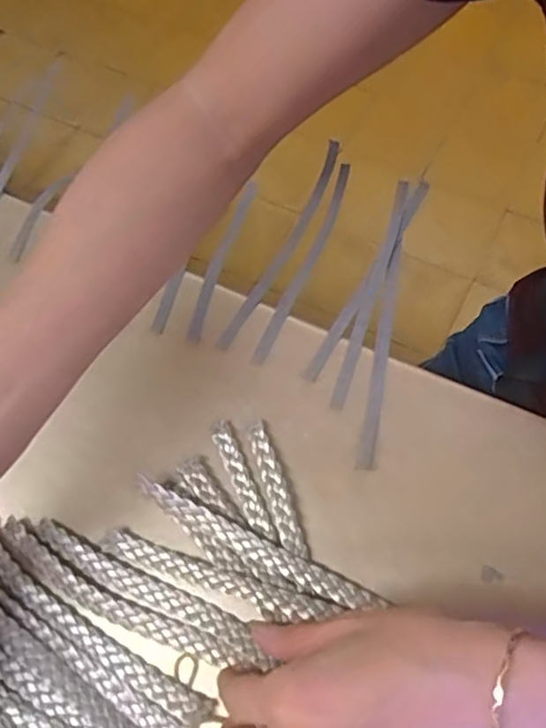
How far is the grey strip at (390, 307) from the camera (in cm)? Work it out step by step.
Endpoints: (412, 185), (357, 467)
True size ≈ 18.8 cm
Size in the image = √((412 - 357)² + (467 - 185)²) = 287 px
Focal length ≈ 630 px
Depth = focal length · true size / size in the image = 630 · 18.8 / 287 = 41.3 cm
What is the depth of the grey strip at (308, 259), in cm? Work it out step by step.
Endpoints: (350, 166), (259, 363)
True size ≈ 15.0 cm
Size in the image = √((350 - 259)² + (363 - 166)²) = 217 px
Depth = focal length · true size / size in the image = 630 · 15.0 / 217 = 43.5 cm
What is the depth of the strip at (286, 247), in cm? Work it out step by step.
Endpoints: (340, 142), (223, 350)
True size ≈ 16.1 cm
Size in the image = √((340 - 223)² + (350 - 142)²) = 239 px
Depth = focal length · true size / size in the image = 630 · 16.1 / 239 = 42.4 cm
